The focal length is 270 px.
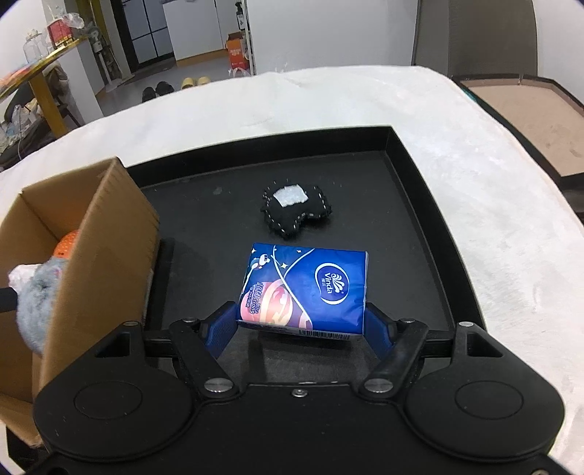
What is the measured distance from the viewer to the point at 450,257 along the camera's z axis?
181 millimetres

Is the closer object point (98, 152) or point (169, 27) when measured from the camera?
point (98, 152)

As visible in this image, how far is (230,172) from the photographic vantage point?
0.921 ft

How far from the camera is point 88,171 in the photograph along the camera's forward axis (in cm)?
16.8

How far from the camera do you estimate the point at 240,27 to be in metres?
1.249

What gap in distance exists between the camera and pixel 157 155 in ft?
1.123

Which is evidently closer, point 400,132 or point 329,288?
point 329,288

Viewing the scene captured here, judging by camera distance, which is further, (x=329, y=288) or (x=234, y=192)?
(x=234, y=192)

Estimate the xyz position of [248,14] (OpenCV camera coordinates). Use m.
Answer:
(-0.246, -1.104, 0.972)

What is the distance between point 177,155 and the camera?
0.263m

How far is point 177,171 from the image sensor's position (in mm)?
278

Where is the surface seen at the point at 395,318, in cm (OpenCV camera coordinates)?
(6.9, 5.5, 18.1)

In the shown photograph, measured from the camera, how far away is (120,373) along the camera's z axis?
0.172 feet

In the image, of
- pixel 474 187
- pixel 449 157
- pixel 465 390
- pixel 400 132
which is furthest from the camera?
pixel 400 132

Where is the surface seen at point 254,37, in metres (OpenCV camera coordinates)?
(-0.225, -1.028, 1.081)

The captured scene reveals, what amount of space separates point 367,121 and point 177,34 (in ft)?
8.284

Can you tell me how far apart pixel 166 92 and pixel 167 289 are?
196.8cm

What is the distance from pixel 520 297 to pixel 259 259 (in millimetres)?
214

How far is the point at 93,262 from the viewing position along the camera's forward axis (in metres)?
0.127

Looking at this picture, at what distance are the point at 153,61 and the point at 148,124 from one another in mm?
2929

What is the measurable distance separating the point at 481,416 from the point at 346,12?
1555mm

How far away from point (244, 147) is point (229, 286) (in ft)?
0.483

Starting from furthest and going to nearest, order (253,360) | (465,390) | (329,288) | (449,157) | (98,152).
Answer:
1. (98,152)
2. (449,157)
3. (253,360)
4. (329,288)
5. (465,390)
